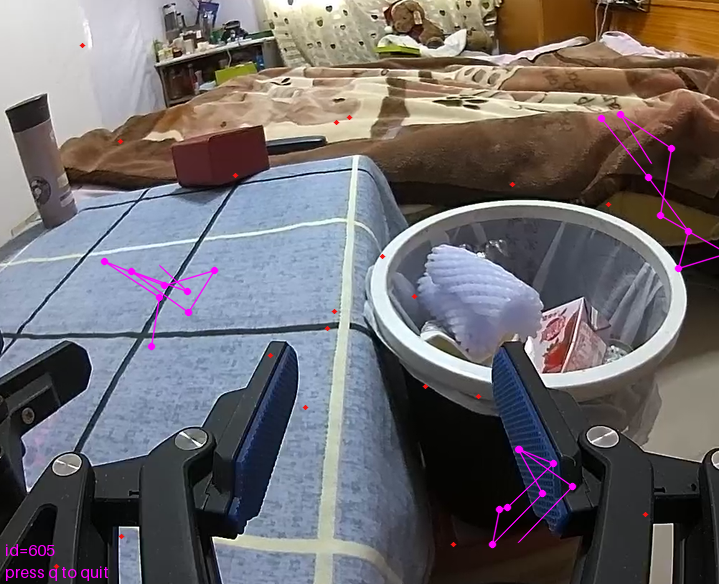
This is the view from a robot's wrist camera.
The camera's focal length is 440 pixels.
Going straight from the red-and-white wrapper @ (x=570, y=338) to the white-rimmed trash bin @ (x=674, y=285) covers 95 millimetres.
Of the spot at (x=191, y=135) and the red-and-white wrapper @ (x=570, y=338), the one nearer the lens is the red-and-white wrapper @ (x=570, y=338).
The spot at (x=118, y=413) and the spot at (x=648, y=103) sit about 1081 millimetres from each other.
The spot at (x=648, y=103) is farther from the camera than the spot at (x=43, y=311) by 417 millimetres.
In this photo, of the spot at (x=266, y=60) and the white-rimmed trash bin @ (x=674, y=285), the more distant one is the spot at (x=266, y=60).
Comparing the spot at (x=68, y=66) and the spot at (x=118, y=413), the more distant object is the spot at (x=68, y=66).
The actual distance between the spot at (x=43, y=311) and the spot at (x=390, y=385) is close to 344 millimetres.
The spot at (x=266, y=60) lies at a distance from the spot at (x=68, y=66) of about 1178 millimetres.
